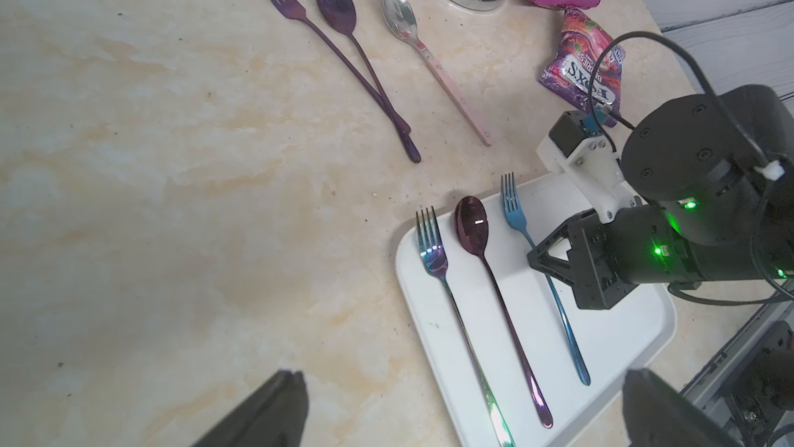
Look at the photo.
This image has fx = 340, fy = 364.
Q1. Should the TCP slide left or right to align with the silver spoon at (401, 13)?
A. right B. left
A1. B

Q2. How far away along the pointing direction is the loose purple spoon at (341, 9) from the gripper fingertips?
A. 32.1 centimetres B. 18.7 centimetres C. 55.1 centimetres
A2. A

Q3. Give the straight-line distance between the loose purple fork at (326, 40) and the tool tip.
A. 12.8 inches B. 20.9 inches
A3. A

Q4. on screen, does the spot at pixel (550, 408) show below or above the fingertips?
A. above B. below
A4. B

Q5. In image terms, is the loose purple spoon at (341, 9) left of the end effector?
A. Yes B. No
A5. A

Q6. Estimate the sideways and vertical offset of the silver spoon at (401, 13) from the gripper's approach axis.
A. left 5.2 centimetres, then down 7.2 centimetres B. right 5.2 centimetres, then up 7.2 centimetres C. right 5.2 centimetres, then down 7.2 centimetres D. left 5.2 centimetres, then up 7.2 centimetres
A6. D

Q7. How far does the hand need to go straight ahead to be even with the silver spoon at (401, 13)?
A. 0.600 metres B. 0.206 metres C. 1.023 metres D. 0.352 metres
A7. D

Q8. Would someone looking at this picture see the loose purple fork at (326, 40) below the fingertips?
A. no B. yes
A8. A

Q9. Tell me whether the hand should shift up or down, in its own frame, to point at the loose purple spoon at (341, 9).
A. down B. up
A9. B

